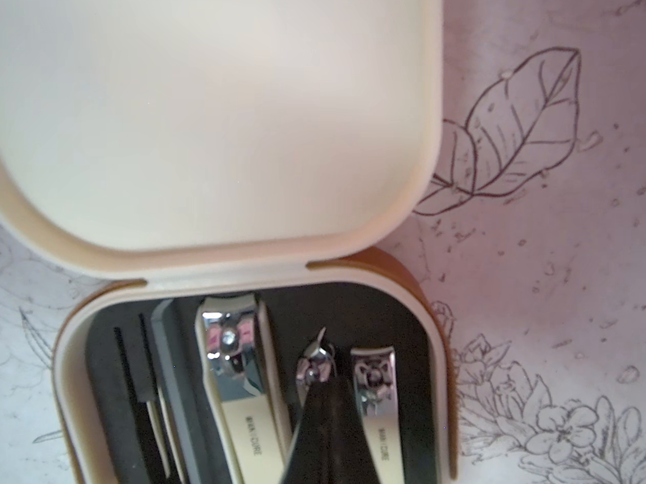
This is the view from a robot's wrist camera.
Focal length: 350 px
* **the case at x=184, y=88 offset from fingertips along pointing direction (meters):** 0.010
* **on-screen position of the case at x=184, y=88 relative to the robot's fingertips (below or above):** above
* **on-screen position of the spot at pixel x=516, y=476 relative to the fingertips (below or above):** below
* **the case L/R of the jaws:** left
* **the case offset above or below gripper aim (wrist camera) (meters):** up 0.076
